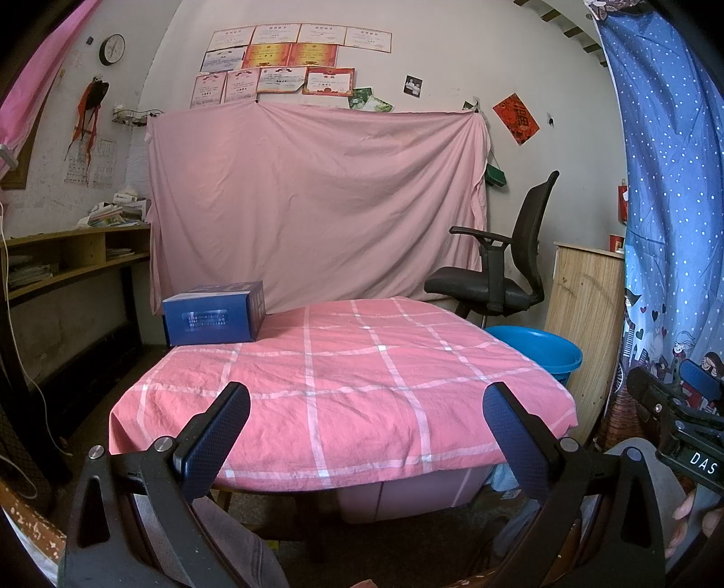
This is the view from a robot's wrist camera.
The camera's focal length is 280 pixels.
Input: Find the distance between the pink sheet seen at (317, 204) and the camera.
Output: 128.3 centimetres
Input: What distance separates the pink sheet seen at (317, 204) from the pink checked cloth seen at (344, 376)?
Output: 114.2 centimetres
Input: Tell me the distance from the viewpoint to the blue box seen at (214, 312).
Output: 35.5 centimetres
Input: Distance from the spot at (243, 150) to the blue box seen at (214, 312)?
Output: 116.1 centimetres
